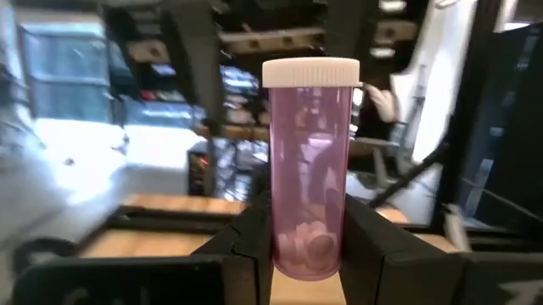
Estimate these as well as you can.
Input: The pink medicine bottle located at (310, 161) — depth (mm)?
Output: 77
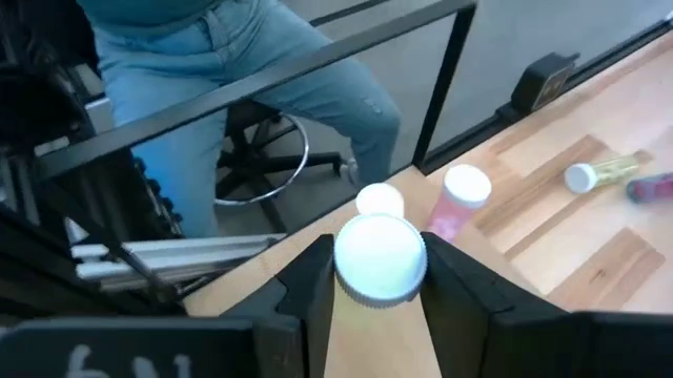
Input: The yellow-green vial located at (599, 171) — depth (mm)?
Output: 329
